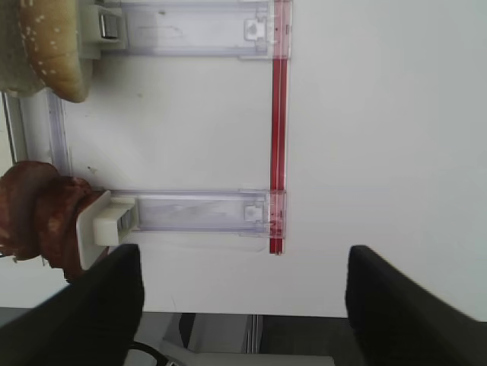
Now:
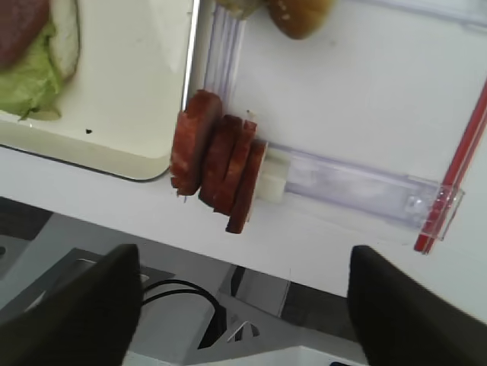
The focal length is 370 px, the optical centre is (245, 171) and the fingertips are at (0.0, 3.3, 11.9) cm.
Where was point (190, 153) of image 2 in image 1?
[7, 220]
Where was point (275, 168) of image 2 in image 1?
[114, 212]
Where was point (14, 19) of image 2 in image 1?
out of view
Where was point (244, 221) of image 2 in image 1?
[81, 269]
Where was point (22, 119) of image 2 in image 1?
out of view
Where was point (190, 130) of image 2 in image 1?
[3, 200]
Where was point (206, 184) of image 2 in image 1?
[41, 244]
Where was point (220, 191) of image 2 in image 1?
[48, 247]
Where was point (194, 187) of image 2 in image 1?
[32, 250]
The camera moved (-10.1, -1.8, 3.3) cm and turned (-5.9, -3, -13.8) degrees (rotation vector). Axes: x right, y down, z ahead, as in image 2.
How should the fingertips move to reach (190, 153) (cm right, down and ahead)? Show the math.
In image 1: (7, 220)
Lens distortion: small
Corrected for the turn = (7, 220) rotated by (5.9, 3, 13.8) degrees = (33, 127)
Shift in x = 33 - 190 = -157 px
Pixels from centre = 33 - 245 = -212 px
Depth = (focal length · move right - pixels from centre · move ahead) / shift = (370 · (-10.1) - (-212) · 3.3) / (-157) = (-3737 - (-699.6)) / (-157) = -3037.4 / (-157) = 19.3 cm
Right of the camera = (x - centre x) · depth / focal length = (190 - 245) · 19.3 / 370 = -2.9 cm
Down from the camera = (y - centre y) · depth / focal length = (153 - 171) · 19.3 / 370 = -0.9 cm
From the fingertips = (right, down, depth) - fingertips = (-2.9, -0.9, 19.3) - (0.0, 3.3, 11.9) = (-2.9, -4.2, 7.4) cm
Would closing now pinch that exact spot? no
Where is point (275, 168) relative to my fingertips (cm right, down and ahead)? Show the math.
In image 1: (114, 212)
Lens distortion: small
Corrected for the turn = (114, 212) rotated by (5.9, 3, 13.8) degrees = (134, 144)
Shift in x = 134 - 275 = -141 px
Pixels from centre = 134 - 245 = -111 px
Depth = (focal length · move right - pixels from centre · move ahead) / shift = (370 · (-10.1) - (-111) · 3.3) / (-141) = (-3737 - (-366.3)) / (-141) = -3370.7 / (-141) = 23.9 cm
Right of the camera = (x - centre x) · depth / focal length = (275 - 245) · 23.9 / 370 = 1.9 cm
Down from the camera = (y - centre y) · depth / focal length = (168 - 171) · 23.9 / 370 = -0.2 cm
From the fingertips = (right, down, depth) - fingertips = (1.9, -0.2, 23.9) - (0.0, 3.3, 11.9) = (1.9, -3.5, 12.0) cm
Would closing now pinch that exact spot? no
